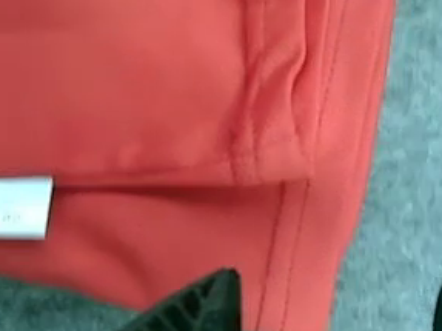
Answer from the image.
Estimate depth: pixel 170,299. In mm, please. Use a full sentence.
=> In camera coordinates, pixel 170,299 has a depth of 113 mm.
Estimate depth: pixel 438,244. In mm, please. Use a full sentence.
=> Seen from the camera, pixel 438,244 lies at a depth of 190 mm.
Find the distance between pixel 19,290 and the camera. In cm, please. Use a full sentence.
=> The range from the camera to pixel 19,290 is 20.6 cm.
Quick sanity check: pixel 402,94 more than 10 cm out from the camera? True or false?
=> true
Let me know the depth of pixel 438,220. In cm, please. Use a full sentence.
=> Pixel 438,220 lies at roughly 19.1 cm from the camera.
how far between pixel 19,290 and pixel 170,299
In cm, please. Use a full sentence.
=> The distance of pixel 19,290 from pixel 170,299 is about 10.6 cm.
